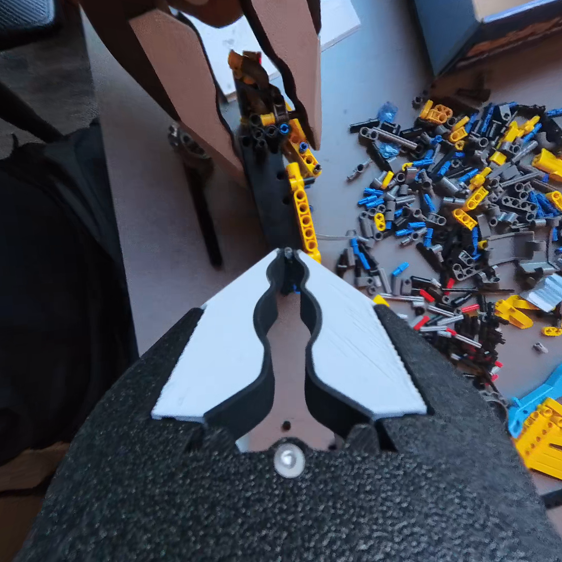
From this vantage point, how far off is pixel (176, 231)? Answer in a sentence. The depth of pixel (176, 231) is 256 millimeters.
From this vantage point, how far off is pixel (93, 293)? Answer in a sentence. The depth of pixel (93, 293) is 319 millimeters.
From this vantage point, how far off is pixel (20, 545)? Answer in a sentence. The depth of pixel (20, 545) is 334 millimeters.
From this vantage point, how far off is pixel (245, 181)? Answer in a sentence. The depth of pixel (245, 181) is 190 millimeters.
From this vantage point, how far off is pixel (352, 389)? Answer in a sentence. The depth of pixel (352, 389) is 68 millimeters.
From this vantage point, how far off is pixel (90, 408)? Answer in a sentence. The depth of pixel (90, 408) is 342 millimeters.
